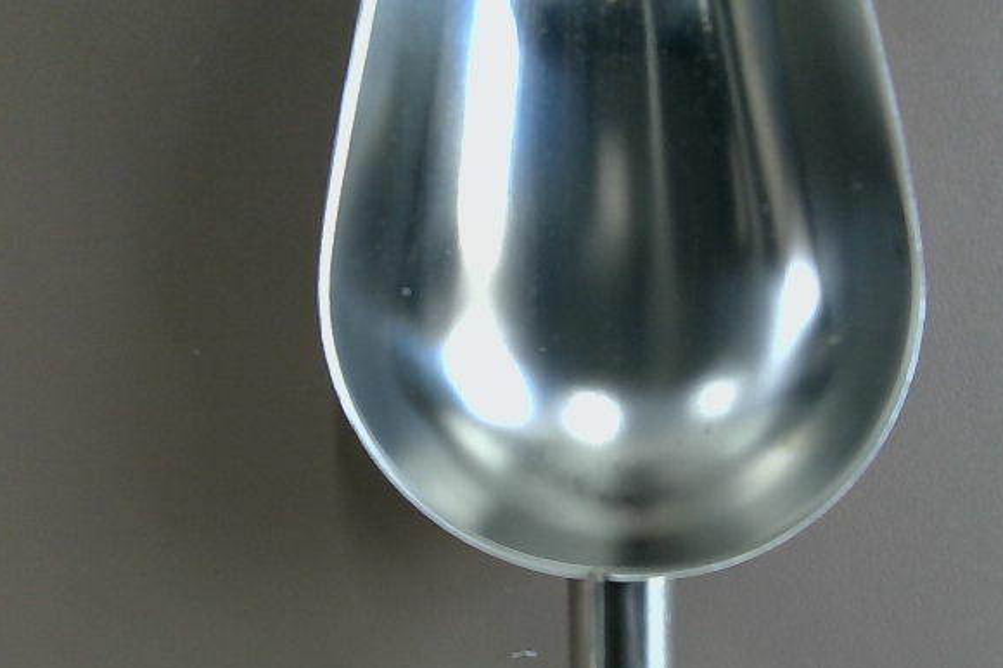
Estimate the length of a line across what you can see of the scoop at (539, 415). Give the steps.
Real span ≈ 8.8 cm
Endpoints: (346, 415), (896, 415)
Span in the image = 896 − 346 = 550 px
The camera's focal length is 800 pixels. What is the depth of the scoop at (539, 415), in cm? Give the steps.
Depth = focal length × real span ÷ span in the image = 800 × 8.8 ÷ 550 = 12.8 cm
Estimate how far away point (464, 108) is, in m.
0.138
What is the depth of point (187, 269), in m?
0.170
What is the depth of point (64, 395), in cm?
17.4
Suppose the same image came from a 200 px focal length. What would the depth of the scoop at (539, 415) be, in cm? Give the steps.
Depth = focal length × real span ÷ span in the image = 200 × 8.8 ÷ 550 = 3.2 cm
